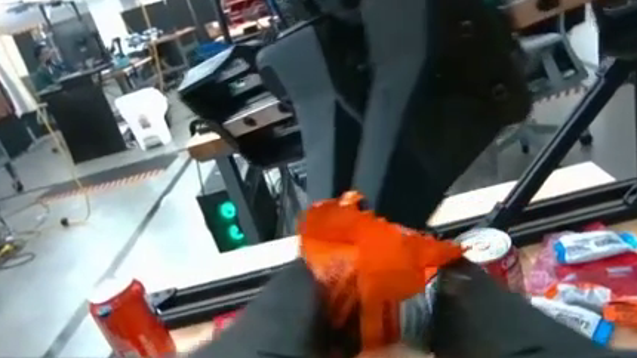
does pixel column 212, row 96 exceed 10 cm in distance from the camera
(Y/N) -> Y.
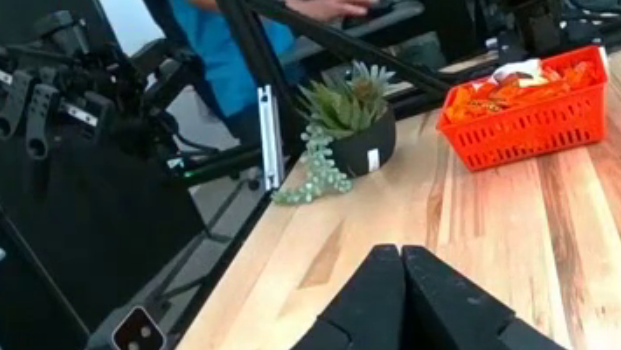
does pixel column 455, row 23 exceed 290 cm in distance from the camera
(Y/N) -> N.
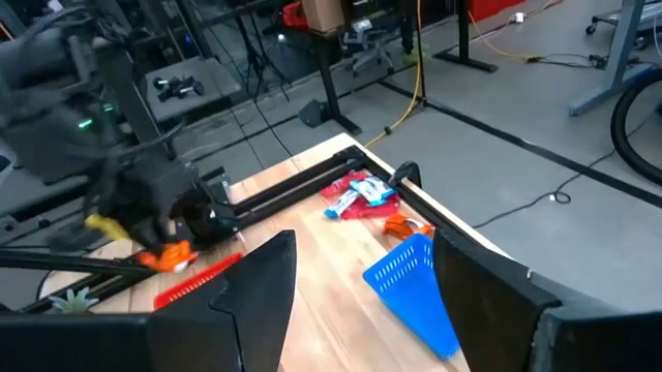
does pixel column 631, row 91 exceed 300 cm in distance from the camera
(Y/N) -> N.
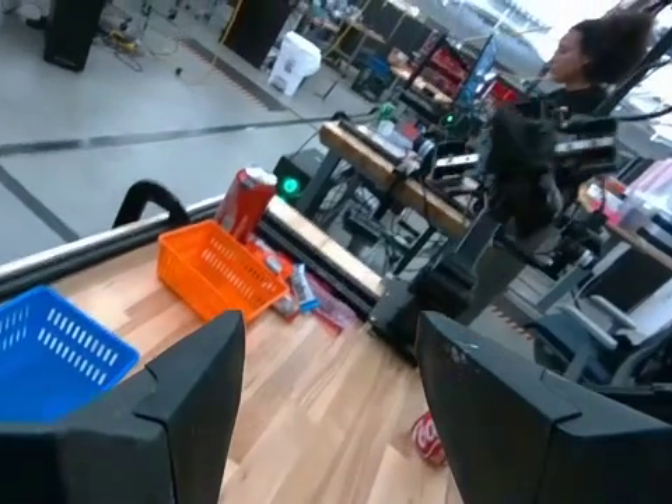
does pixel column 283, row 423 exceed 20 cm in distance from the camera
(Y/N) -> Y.
